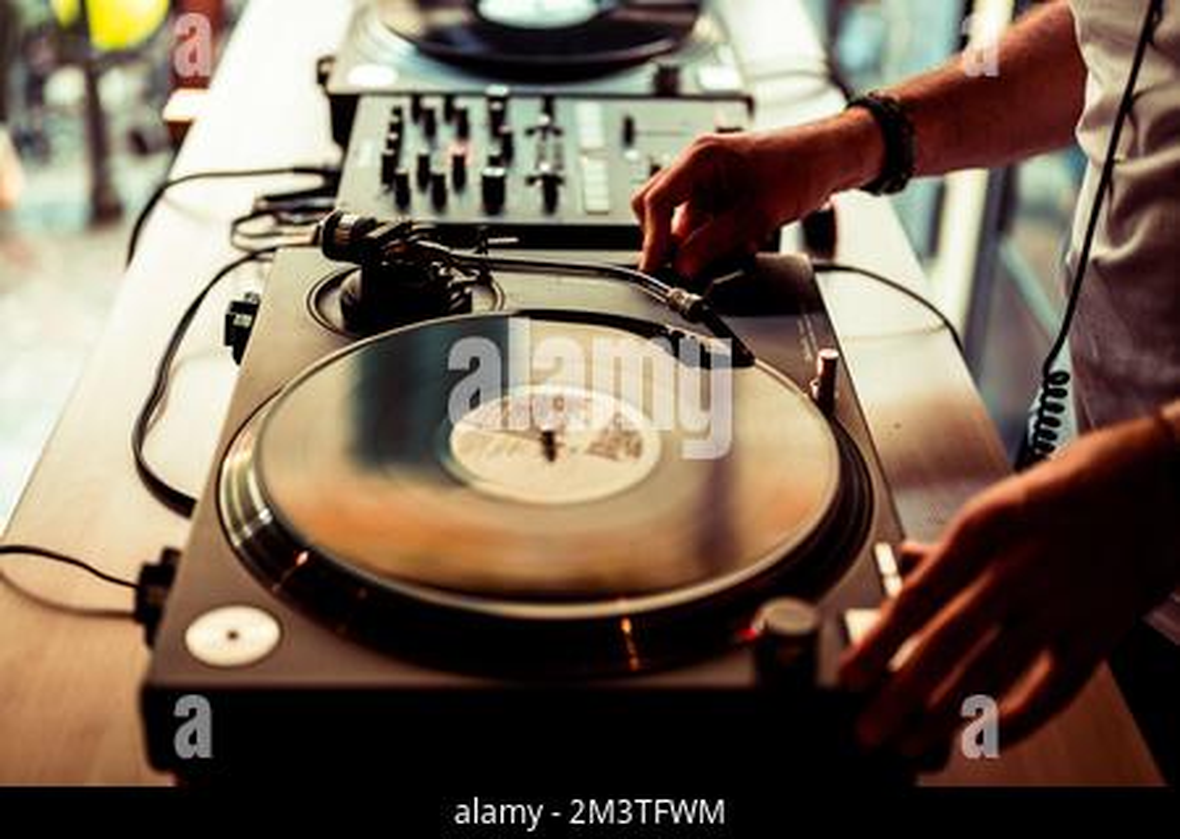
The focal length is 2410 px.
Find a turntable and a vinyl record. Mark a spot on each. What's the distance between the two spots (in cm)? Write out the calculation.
Turntable: at (523, 520), depth ~ 118.3 cm
Vinyl record: at (531, 483), depth ~ 121.2 cm
Gap in the image plane ~ 1.8 cm
Depth gap = 121.2 - 118.3 = 2.9 cm
Total distance = sqrt(gap in the image plane**2 + depth gap**2) = sqrt(1.8**2 + 2.9**2) = 3.4 cm
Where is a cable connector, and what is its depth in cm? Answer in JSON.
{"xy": [156, 591], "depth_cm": 118.3}
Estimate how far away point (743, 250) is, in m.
1.498
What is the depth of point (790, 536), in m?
1.183
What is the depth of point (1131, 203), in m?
1.444
